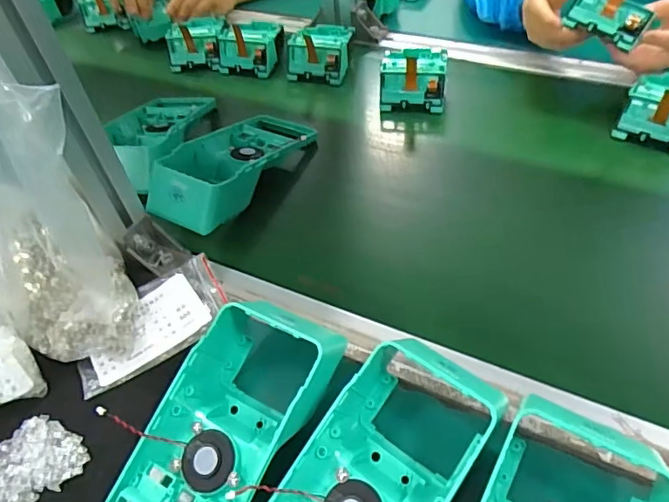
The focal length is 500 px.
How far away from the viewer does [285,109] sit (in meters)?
0.603

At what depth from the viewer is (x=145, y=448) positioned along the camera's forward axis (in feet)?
1.015

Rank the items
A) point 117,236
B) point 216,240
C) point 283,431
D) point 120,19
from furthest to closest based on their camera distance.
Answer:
point 120,19, point 216,240, point 117,236, point 283,431

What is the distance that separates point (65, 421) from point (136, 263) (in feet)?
0.443

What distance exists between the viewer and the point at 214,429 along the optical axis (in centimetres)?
32.1

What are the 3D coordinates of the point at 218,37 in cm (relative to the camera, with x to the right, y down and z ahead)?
(-15.5, -28.4, 66.5)

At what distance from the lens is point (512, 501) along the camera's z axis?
0.962ft

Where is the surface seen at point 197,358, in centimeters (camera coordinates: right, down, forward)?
(-9.0, 7.1, 32.9)

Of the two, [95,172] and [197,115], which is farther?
[197,115]

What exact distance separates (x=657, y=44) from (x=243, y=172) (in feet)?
1.447

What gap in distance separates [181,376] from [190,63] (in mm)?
510

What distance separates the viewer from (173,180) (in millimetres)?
454

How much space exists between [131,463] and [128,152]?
0.934ft

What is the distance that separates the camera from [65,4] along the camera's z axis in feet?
2.776

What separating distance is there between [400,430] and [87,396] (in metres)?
0.221

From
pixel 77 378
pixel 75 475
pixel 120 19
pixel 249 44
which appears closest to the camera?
pixel 75 475

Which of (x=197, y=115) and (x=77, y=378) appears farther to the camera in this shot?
(x=197, y=115)

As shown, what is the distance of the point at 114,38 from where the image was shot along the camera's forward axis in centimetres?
80.7

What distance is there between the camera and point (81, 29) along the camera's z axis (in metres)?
0.797

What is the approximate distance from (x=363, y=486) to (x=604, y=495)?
140mm

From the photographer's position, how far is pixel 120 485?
301 millimetres

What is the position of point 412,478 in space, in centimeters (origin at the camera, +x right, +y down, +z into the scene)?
(4.7, 13.7, 30.0)

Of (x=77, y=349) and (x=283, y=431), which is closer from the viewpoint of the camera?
(x=283, y=431)
